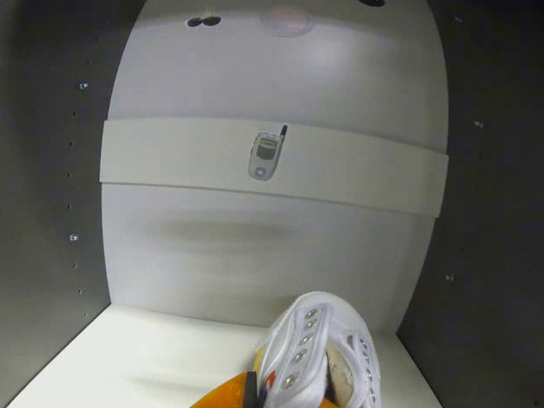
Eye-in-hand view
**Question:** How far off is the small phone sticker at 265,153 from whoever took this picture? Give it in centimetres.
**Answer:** 24.3

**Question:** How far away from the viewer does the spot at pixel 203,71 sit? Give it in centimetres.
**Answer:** 23.8

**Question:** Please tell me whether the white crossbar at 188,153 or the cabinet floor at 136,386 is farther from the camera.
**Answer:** white crossbar

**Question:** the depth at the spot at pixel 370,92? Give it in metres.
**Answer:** 0.235

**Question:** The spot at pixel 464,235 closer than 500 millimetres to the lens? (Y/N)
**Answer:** Y

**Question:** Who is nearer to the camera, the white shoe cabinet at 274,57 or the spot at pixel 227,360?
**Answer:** spot at pixel 227,360

